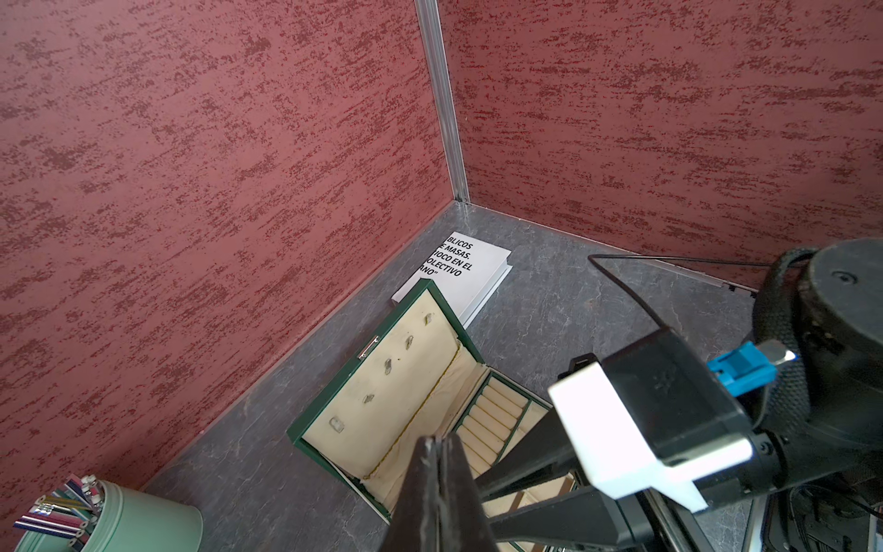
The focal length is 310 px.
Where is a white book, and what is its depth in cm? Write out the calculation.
Location: (467, 267)
Edges: (428, 258), (485, 302)
Apparent span = sqrt((485 - 428)**2 + (302 - 258)**2) = 72 px
Actual span ~ 16.0 cm
Distance = focal length * actual span / apparent span = 310 * 16.0 / 72 = 68.9 cm
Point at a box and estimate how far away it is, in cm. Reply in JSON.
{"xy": [415, 386], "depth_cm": 42.6}
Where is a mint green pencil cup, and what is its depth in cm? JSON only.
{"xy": [142, 522], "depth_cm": 39.8}
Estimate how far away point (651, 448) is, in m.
0.09
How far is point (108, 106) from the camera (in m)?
0.38
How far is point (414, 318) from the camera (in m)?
0.42
